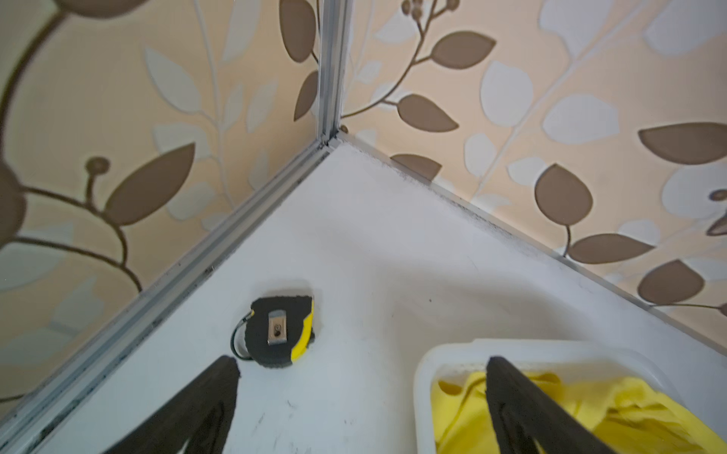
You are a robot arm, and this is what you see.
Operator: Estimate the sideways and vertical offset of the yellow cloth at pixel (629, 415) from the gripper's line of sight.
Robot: 239 mm right, 153 mm down.
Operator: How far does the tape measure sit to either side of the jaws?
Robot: 85 mm left.
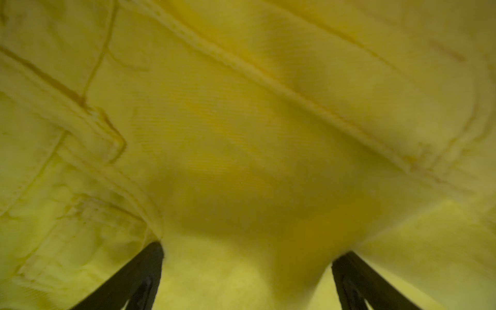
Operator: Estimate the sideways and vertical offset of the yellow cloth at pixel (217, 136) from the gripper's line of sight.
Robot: 11 mm left, 64 mm up.
